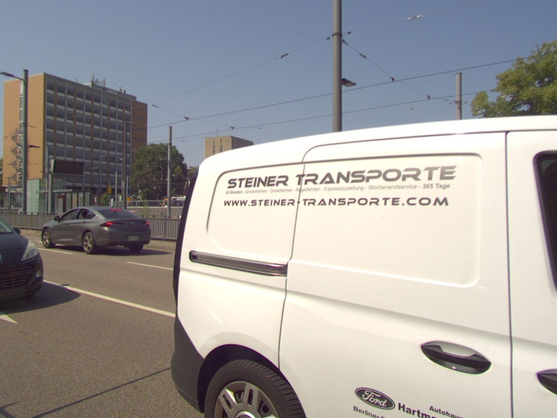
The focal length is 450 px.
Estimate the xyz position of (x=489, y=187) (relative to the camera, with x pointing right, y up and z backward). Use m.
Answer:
(0.77, 0.08, -1.72)

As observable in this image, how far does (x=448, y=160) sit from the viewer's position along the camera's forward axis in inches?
69.2

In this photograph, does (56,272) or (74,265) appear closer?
(56,272)

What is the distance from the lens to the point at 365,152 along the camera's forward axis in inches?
79.1

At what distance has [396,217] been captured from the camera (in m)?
1.91

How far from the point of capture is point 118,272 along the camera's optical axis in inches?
385

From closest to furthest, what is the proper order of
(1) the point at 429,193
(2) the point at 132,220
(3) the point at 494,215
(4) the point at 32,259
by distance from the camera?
1. (3) the point at 494,215
2. (1) the point at 429,193
3. (4) the point at 32,259
4. (2) the point at 132,220

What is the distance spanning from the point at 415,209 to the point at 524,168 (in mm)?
379

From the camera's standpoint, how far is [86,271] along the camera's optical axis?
9757mm

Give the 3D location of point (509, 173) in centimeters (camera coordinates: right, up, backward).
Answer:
(80, 12, -165)

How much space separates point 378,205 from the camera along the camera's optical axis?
73.6 inches

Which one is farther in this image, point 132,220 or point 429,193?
point 132,220

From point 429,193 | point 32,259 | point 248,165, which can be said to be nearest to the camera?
point 429,193

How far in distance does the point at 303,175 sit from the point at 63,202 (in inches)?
1786

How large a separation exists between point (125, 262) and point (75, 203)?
32.6 metres

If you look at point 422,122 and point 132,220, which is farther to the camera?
point 132,220

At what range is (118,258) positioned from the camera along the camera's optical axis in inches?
508

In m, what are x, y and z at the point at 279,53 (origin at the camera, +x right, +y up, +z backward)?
(0.00, 0.73, -2.19)

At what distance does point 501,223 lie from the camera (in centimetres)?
157

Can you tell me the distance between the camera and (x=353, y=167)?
1.95 meters

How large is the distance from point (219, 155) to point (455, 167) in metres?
1.33

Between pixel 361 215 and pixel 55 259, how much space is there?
12.1m

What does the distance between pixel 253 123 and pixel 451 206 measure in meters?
1.19
